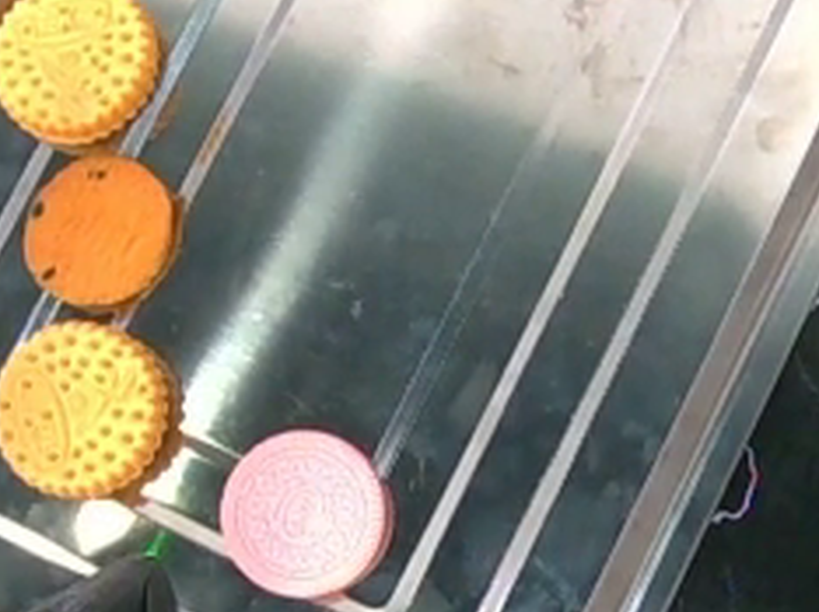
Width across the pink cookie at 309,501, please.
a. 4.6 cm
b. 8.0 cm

a. 4.6 cm

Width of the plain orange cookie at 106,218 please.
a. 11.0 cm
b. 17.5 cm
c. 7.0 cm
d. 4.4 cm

d. 4.4 cm

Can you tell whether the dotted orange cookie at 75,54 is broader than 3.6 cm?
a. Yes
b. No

a. Yes

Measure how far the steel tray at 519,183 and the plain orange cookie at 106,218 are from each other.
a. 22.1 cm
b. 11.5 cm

b. 11.5 cm

